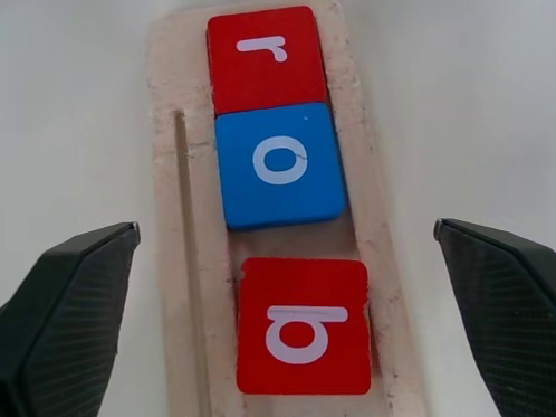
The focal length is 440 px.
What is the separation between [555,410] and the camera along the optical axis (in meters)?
0.07

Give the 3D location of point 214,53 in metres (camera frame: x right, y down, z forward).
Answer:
(-0.019, -0.047, 0.130)

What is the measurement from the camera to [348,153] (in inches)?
4.88

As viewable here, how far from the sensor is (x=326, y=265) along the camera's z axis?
109 mm

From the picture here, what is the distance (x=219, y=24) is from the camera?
0.13 meters

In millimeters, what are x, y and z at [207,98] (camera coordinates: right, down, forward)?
(-21, -33, 132)

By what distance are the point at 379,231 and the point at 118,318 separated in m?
0.07

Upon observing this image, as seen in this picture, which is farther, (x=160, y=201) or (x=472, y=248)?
(x=160, y=201)

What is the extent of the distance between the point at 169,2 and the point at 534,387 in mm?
142

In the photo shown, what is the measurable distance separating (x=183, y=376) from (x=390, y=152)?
82 mm

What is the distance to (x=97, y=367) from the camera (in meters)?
0.08

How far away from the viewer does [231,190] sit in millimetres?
119

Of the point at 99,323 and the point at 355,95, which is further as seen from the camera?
the point at 355,95

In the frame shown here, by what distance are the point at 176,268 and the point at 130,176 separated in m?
0.03

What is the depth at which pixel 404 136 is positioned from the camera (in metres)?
0.12

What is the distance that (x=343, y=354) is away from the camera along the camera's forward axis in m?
0.10

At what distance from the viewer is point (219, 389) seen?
0.11m

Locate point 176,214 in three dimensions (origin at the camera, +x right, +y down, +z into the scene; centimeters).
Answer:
(-2.8, 0.2, 12.3)

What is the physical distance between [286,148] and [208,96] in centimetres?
3.1

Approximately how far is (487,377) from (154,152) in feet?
0.33
